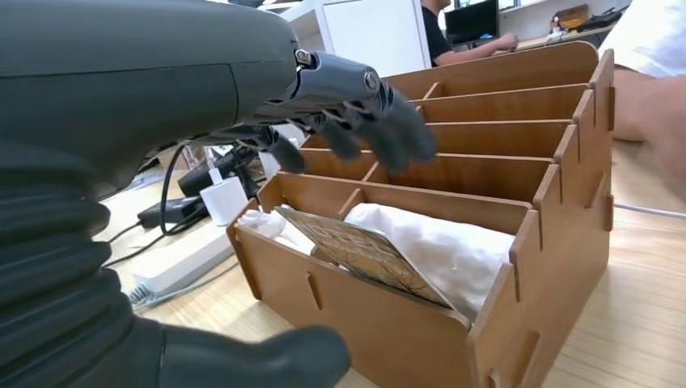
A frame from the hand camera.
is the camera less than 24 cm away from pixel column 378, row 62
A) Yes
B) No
B)
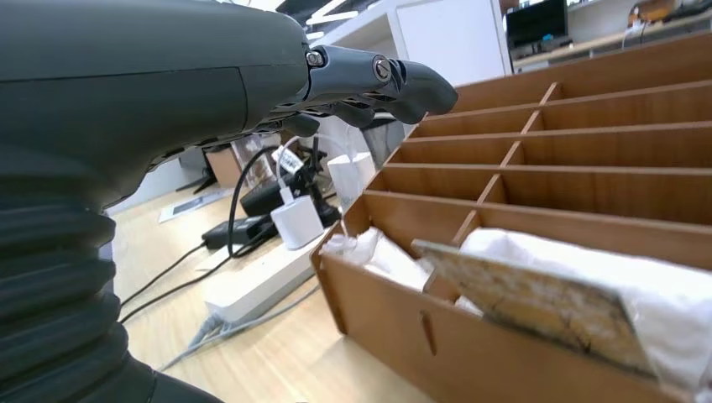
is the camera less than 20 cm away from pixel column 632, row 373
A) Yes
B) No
A)
